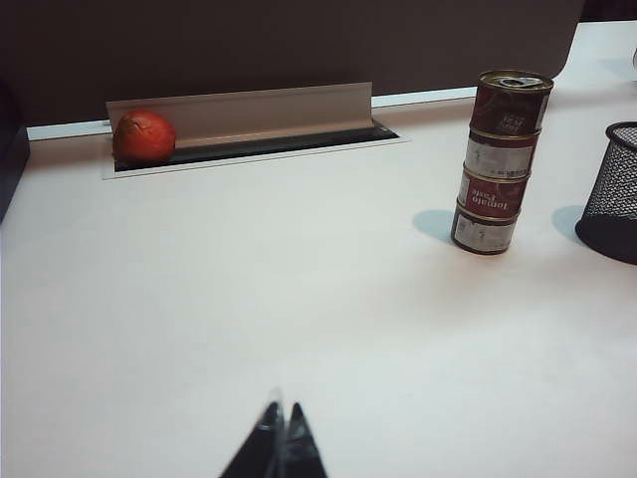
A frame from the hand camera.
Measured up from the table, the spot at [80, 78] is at 0.078 m.
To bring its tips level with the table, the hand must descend 0.138 m.
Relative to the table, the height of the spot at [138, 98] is 0.047 m.
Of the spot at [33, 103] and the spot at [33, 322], the spot at [33, 322] is lower.
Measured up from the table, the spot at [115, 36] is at 0.126 m.
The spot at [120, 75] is 0.078 m above the table.
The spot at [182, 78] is 0.070 m above the table.
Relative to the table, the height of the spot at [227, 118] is 0.022 m.
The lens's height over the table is 0.221 m.
